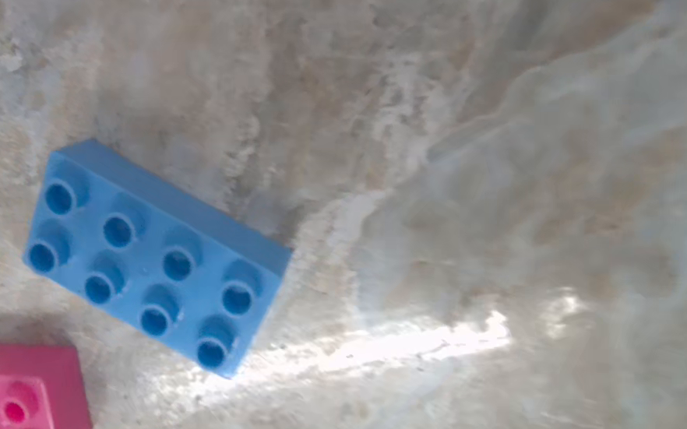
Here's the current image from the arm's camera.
Checking: how far is the surface at (x=385, y=91) from my camera right now in centimeters? Number only.
Answer: 13.2
Not the pixel distance, the real one: how far is the surface at (x=385, y=91) from the surface at (x=342, y=272) in centimeters? Number only.
Answer: 4.4
I'm checking: the surface at (x=73, y=53) further than 7.7 cm from the camera?
Answer: Yes.
